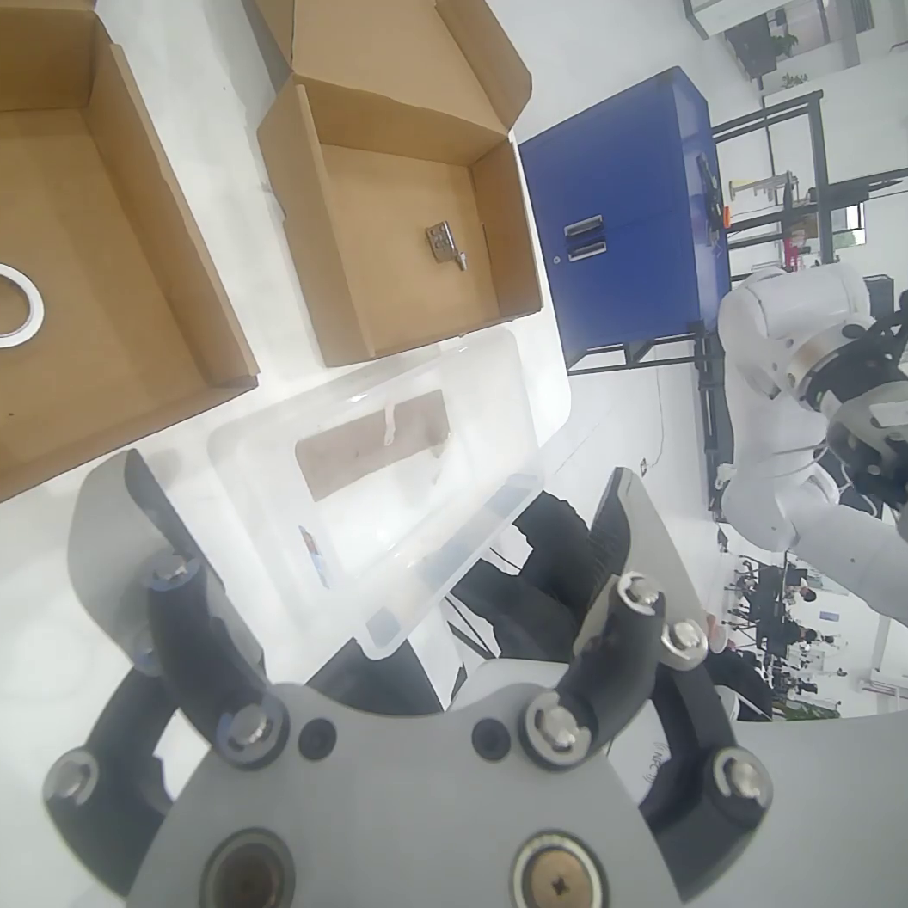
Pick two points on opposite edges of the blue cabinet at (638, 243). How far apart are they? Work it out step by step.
True span ≈ 64.3 cm
Opposite edges: (606, 98), (659, 339)
Span in the image = √((659 − 606)² + (339 − 98)²) = 247 px
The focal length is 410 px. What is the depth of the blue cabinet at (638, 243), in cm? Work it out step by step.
Distance from the camera = focal length × true span / span in the image = 410 × 64.3 / 247 = 106.7 cm
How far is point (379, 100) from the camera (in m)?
0.353
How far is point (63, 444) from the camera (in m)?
0.253
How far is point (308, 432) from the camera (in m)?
0.384
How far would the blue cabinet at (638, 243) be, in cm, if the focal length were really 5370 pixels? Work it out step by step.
Distance from the camera = focal length × true span / span in the image = 5370 × 64.3 / 247 = 1397.9 cm
